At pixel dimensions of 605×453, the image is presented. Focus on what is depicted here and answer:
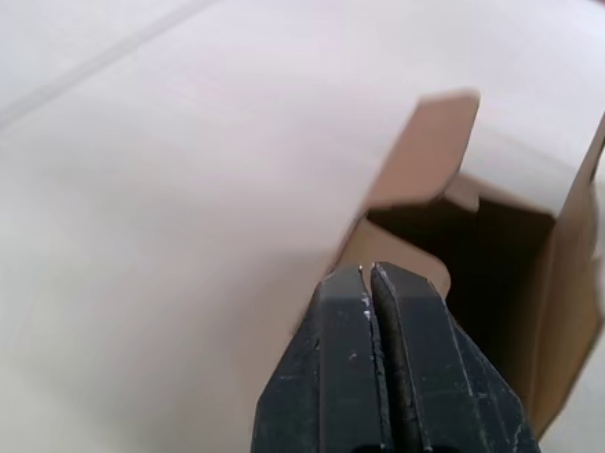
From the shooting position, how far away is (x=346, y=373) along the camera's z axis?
6.3 cm

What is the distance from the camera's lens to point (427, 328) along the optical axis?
6.8 cm

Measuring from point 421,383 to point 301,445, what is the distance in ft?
0.050

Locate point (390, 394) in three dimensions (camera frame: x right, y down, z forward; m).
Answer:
(0.011, 0.020, 0.064)

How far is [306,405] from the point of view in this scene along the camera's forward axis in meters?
0.061

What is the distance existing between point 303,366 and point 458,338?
20mm

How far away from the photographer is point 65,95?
0.967ft

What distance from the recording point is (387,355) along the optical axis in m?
0.069

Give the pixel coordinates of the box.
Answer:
[568,276]

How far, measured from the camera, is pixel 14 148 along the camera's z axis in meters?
0.261

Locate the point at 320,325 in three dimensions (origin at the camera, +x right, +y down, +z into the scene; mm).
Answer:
(2, 13, 71)

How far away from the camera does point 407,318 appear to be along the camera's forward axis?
70 mm

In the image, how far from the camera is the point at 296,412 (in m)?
0.060
